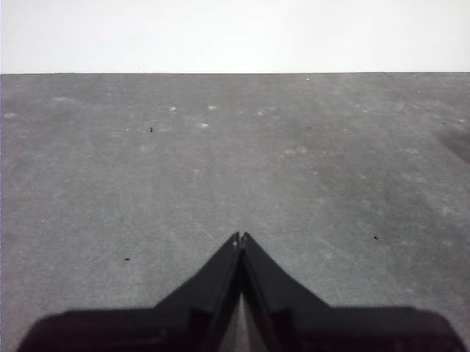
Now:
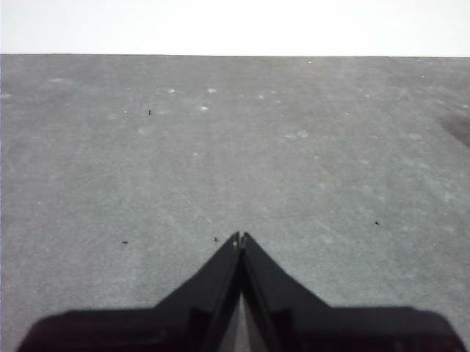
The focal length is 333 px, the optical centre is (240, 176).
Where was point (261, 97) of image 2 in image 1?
[260, 113]
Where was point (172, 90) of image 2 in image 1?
[173, 108]
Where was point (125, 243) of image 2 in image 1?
[127, 259]
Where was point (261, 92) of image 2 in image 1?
[260, 109]
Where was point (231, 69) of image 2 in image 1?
[231, 86]
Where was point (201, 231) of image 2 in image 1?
[202, 247]
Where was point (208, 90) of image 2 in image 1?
[208, 107]
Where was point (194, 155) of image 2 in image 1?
[195, 171]
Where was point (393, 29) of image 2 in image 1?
[389, 46]
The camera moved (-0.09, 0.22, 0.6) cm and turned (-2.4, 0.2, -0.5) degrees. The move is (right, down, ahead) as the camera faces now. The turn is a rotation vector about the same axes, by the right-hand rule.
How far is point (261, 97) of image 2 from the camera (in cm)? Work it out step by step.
Match in image 1: (260, 113)
Lens distortion: small
With the camera's turn undone = (260, 113) rotated by (2.4, -0.2, 0.5) degrees = (260, 99)
Parallax in y = 99 - 97 = 2 px, too small to triangulate
Estimated depth ≈ 53.6 cm
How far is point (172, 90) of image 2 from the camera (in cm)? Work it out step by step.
Match in image 1: (173, 108)
Lens distortion: small
With the camera's turn undone = (173, 108) rotated by (2.4, -0.2, 0.5) degrees = (172, 93)
Parallax in y = 93 - 90 = 3 px, too small to triangulate
Estimated depth ≈ 53.6 cm
